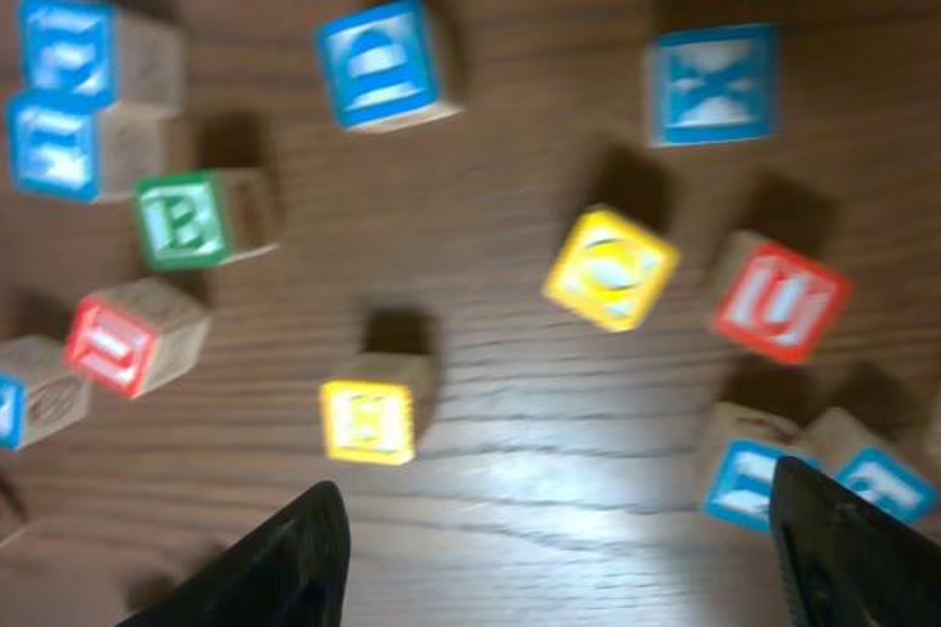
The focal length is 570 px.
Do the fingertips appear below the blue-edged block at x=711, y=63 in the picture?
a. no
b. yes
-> b
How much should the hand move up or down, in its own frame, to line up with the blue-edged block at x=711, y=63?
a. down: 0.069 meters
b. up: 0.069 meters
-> b
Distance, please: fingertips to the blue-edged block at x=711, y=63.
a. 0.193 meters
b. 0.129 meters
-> b
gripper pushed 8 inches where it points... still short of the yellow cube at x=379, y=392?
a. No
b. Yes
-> a
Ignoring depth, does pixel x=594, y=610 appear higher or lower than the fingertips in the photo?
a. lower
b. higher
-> a
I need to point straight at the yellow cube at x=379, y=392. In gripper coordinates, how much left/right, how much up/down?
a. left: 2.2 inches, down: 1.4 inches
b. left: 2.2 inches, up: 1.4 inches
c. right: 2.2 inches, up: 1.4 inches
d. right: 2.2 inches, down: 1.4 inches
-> a
